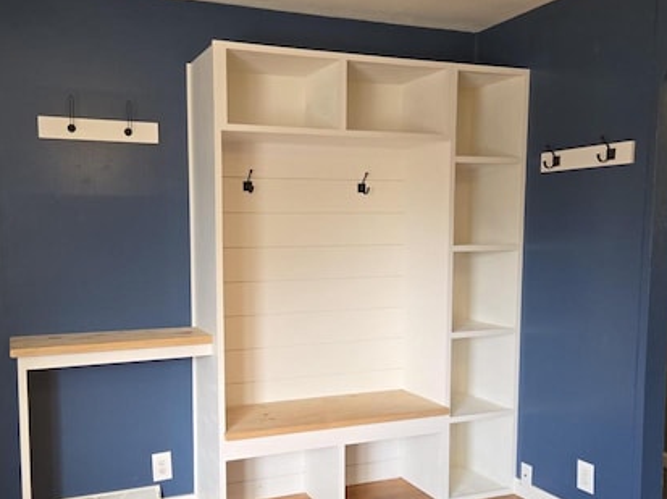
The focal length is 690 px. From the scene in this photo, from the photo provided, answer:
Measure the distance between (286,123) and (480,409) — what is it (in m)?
1.73

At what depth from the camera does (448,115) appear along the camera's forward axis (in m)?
3.32

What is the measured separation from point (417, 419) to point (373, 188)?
1.19m

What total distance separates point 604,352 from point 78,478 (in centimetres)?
243

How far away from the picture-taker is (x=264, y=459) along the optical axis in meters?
3.40

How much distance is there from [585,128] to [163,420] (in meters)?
2.35

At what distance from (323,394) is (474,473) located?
977 mm

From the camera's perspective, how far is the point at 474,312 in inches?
150

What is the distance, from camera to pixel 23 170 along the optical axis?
9.49 feet

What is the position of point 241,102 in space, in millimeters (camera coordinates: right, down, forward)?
(-437, -690, 3265)

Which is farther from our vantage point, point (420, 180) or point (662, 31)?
point (420, 180)

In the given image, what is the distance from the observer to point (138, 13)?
3094 mm

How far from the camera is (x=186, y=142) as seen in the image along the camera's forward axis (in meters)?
3.16

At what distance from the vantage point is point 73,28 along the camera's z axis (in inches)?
117

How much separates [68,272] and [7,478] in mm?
951

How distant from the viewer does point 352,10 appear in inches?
135

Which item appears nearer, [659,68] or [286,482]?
[659,68]

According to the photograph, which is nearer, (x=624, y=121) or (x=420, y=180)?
(x=624, y=121)

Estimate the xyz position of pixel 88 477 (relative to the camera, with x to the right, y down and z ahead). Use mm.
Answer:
(-1134, 1051, 3047)

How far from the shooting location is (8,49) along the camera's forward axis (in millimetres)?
2873

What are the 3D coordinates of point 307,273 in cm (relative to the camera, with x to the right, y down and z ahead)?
(-13, 12, 344)
